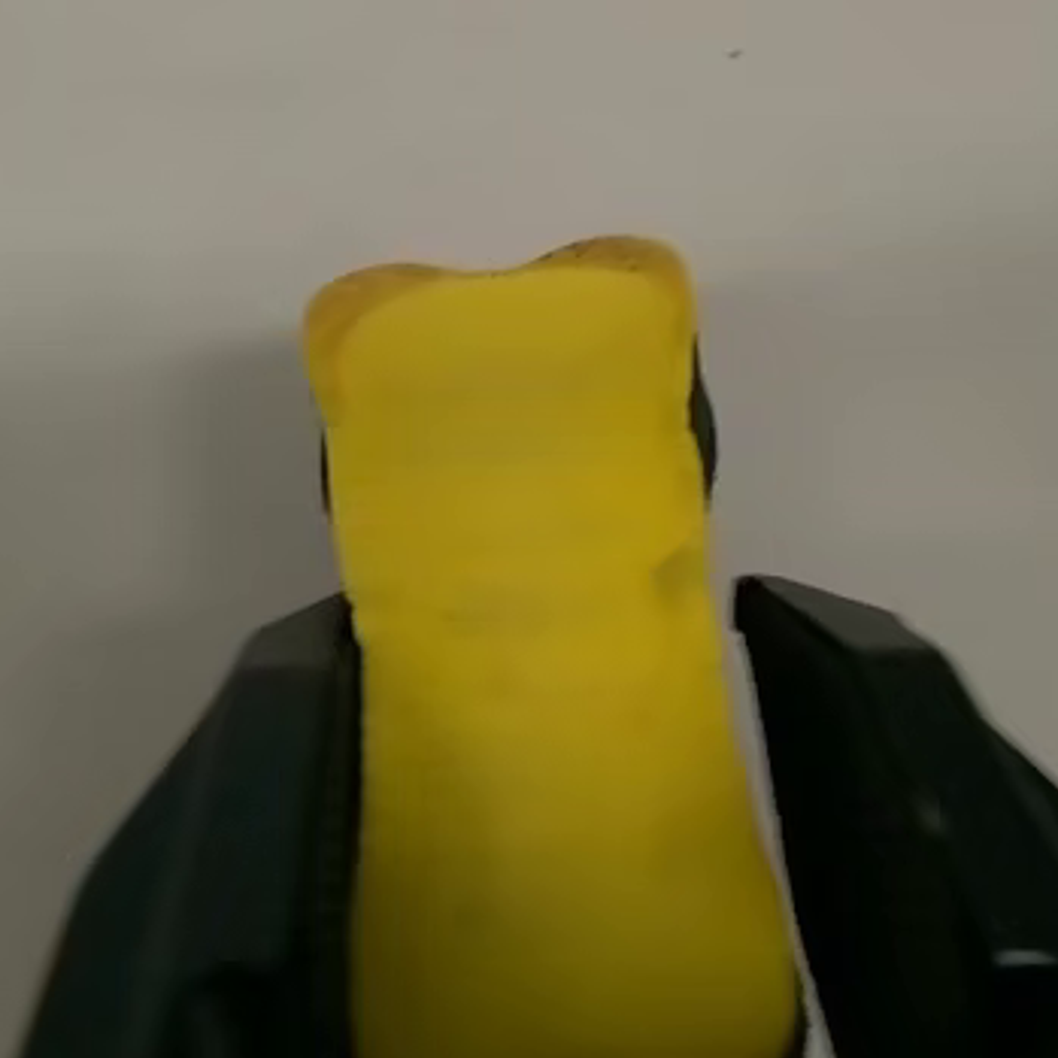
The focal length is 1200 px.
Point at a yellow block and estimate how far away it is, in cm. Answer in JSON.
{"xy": [571, 941], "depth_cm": 7.9}
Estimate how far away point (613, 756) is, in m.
0.08
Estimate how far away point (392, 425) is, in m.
0.09
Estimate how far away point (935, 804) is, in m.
0.07
